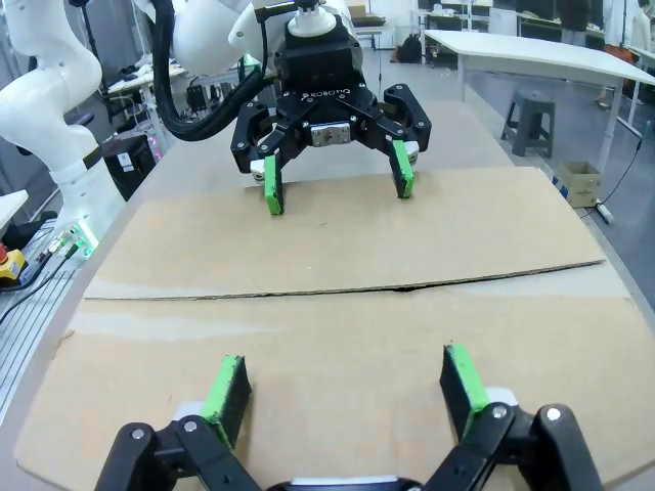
Question: Between pixel <510, 65> and pixel <123, 149>, which is at greater depth?
Answer: pixel <123, 149>

Question: If you measured straight from pixel <88, 391> to pixel <593, 328> with a ruler, what would you get? Roughly is fine. Spell it out.
Answer: two hundred thirty-eight millimetres

Question: Compute the norm of the vector from pixel <510, 65> to pixel <424, 401>. Roughly is fine. Spell it out.
Answer: one thousand three hundred forty-one millimetres

Question: In this photo, does pixel <593, 328> lie less than 90 millimetres from the point the shot was taken from?
Answer: no

Question: Let me check the distance from pixel <246, 344> to pixel <527, 71>. Roughly is fine. Spell it out.
Answer: one thousand three hundred seventy-eight millimetres

Question: Compute the depth of pixel <88, 391> in camera coordinates. Roughly is fine. Spell it out.
Answer: one hundred forty-two millimetres

